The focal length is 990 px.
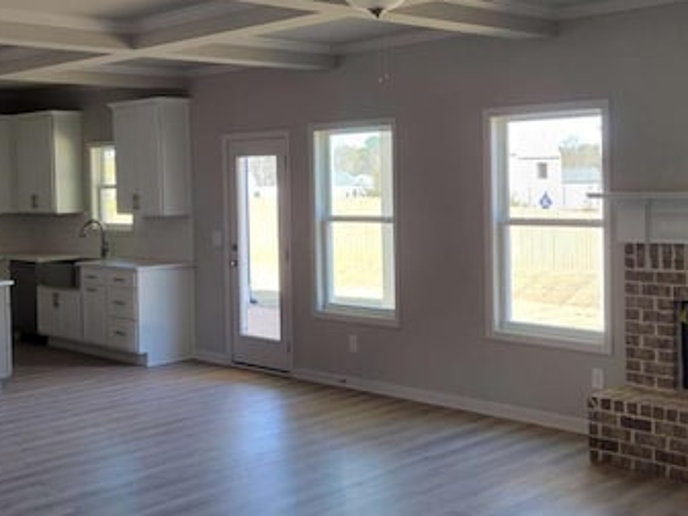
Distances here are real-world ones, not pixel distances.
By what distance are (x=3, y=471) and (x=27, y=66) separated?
315 cm

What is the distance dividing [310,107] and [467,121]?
1599mm

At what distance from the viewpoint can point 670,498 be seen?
477 centimetres

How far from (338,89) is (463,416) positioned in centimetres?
260

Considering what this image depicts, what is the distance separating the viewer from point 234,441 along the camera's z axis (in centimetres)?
607

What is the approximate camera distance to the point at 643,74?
18.2ft

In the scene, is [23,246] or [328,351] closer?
[328,351]

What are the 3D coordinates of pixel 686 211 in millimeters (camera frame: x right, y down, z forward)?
(1862, -250, 5319)

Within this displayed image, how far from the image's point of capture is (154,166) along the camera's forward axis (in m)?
8.66

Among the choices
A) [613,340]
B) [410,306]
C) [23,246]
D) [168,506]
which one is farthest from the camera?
[23,246]

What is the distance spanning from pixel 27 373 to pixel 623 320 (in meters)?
5.05

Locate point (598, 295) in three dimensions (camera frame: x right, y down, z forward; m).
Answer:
(1.55, 0.23, 5.98)

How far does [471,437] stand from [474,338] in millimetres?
827

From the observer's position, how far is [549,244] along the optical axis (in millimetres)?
6209

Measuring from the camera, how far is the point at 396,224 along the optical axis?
7.05m

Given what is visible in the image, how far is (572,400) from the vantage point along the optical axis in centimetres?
605

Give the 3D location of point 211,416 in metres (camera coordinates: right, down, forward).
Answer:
(-0.88, 1.06, 6.73)

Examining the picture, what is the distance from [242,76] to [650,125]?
3771 millimetres

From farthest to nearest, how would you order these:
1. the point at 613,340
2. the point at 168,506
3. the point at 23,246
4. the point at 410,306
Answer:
1. the point at 23,246
2. the point at 410,306
3. the point at 613,340
4. the point at 168,506

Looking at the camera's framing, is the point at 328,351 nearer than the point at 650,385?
No

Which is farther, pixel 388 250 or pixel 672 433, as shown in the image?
pixel 388 250

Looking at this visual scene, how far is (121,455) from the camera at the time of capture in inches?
229

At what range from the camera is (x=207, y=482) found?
5.28 meters
